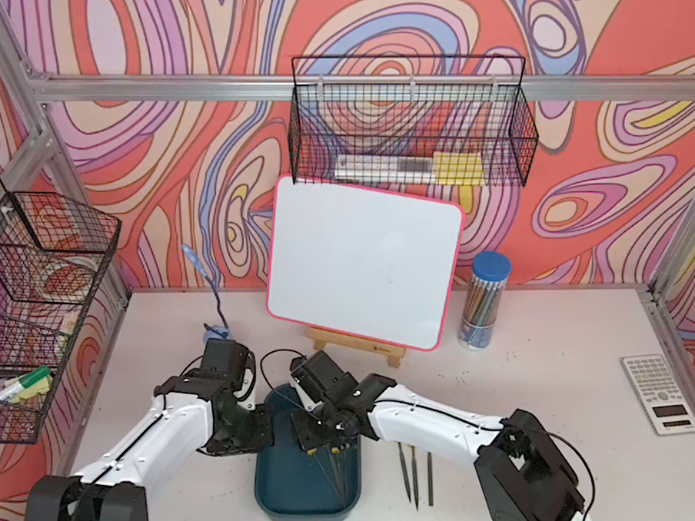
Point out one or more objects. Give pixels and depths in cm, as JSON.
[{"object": "yellow box in basket", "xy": [448, 174], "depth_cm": 84.4}, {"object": "white board with pink frame", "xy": [388, 275], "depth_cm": 102.0}]
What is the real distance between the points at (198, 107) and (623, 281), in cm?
95.3
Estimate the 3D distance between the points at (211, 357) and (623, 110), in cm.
80.6
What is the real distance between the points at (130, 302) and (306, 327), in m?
0.417
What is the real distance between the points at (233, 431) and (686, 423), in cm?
78.9
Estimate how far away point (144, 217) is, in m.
1.120
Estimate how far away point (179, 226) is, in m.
1.143
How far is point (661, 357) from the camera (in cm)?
109.3
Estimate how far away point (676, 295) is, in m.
1.218
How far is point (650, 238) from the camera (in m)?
1.178
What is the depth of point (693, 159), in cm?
103.4
